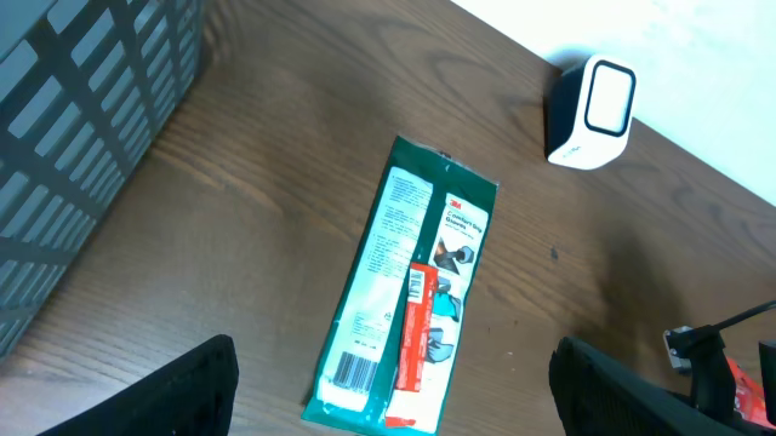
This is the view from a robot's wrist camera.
Taking the green pack as the starting point, is the white barcode label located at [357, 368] up or down in the frame?
Down.
vertically in the picture, does the red packet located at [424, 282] go down or up to reach the green pack?
Up.
Quick one: the white barcode label wider than 0.019 m? True or false?
True.
